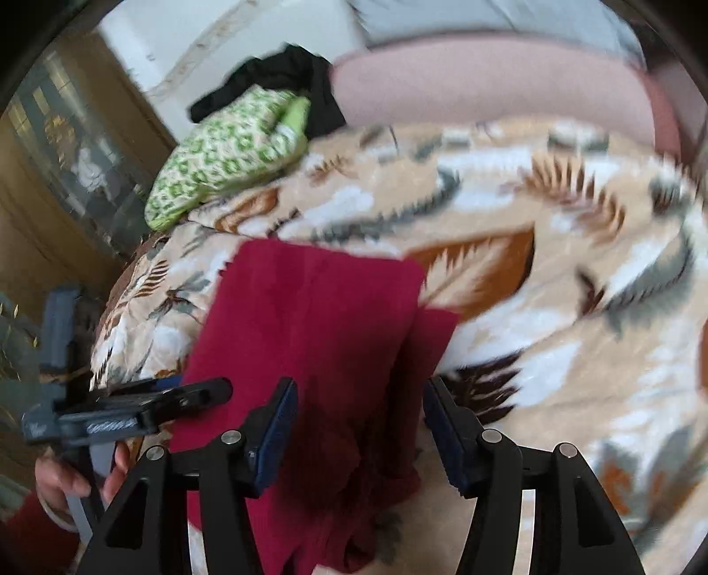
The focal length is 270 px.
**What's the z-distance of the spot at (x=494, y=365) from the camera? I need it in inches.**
7.0 inches

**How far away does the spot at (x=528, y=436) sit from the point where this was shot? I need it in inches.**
5.5 inches

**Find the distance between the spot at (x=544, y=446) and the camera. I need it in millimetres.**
131 millimetres

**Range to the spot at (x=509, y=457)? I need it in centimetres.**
6.1 centimetres

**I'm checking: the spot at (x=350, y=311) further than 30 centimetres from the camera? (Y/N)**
N

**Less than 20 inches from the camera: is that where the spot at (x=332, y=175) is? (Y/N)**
Y

